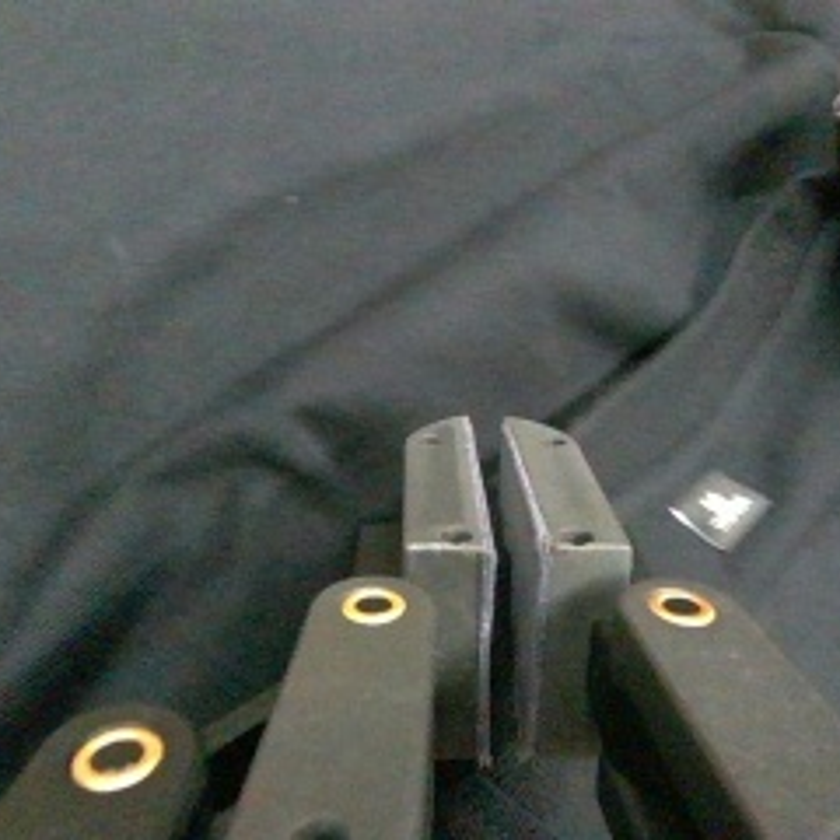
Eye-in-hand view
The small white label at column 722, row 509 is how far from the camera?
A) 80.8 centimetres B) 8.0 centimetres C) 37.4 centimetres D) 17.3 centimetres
D) 17.3 centimetres
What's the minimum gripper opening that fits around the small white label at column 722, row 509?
1.6 centimetres
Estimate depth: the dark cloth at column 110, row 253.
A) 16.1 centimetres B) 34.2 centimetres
A) 16.1 centimetres
